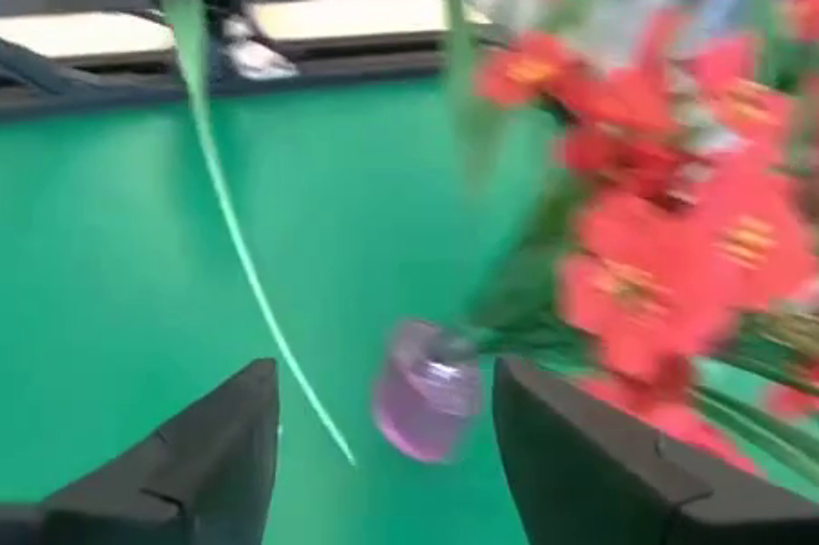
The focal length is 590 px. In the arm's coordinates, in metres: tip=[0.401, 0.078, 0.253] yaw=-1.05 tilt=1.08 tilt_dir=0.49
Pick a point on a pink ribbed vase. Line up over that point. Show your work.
Pink ribbed vase: at (424, 395)
Where the gripper would land: below the image
Gap right in the image ≈ 0.055 m
Gap up in the image ≈ 0.115 m
Image right, in the arm's axes = (cos(yaw), sin(yaw)) = (cos(-1.05), sin(-1.05)) = (0.498, -0.867)
Image up, in the arm's axes = (-sin(yaw), cos(yaw)) = (0.867, 0.498)
Move = gap right × image right + gap up × image up = 0.055 × (0.498, -0.867) + 0.115 × (0.867, 0.498) = (0.127, 0.010) m
Goal = tip + move = (0.401, 0.078) + (0.127, 0.010) = (0.528, 0.088) m
Length of the move = √(0.127² + 0.010²) = 0.127 m
Lined up already (within 0.02 m)? 0.127 ≥ 0.02, so no
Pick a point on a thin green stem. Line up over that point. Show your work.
Thin green stem: at (240, 238)
Where the gripper would land: below the image
Gap right in the image ≈ -0.070 m
Gap up in the image ≈ 0.287 m
Image right, in the arm's axes = (cos(yaw), sin(yaw)) = (cos(-1.05), sin(-1.05)) = (0.498, -0.867)
Image up, in the arm's axes = (-sin(yaw), cos(yaw)) = (0.867, 0.498)
Move = gap right × image right + gap up × image up = -0.070 × (0.498, -0.867) + 0.287 × (0.867, 0.498) = (0.214, 0.204) m
Goal = tip + move = (0.401, 0.078) + (0.214, 0.204) = (0.615, 0.282) m
Length of the move = √(0.214² + 0.204²) = 0.296 m
Lined up already (within 0.02 m)? 0.296 ≥ 0.02, so no
